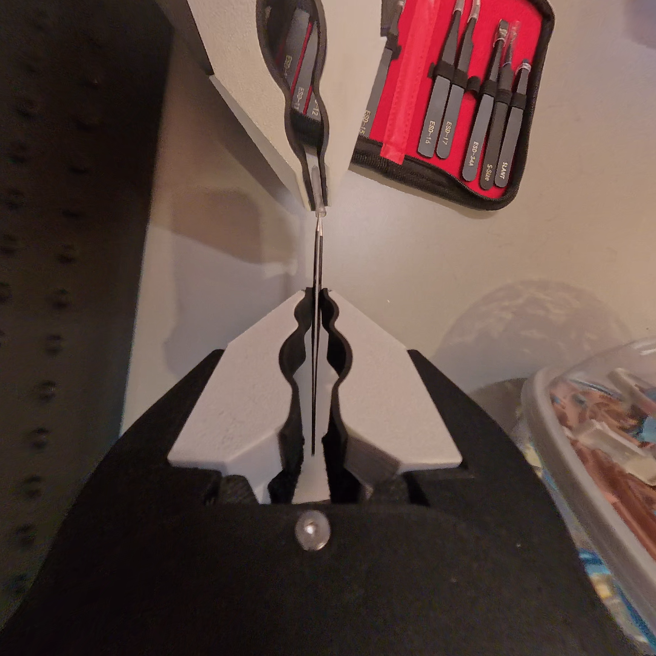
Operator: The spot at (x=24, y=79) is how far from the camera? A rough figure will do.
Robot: 13 cm
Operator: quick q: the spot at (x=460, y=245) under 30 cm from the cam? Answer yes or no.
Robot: yes
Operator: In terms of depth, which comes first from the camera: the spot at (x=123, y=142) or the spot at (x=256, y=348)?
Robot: the spot at (x=256, y=348)
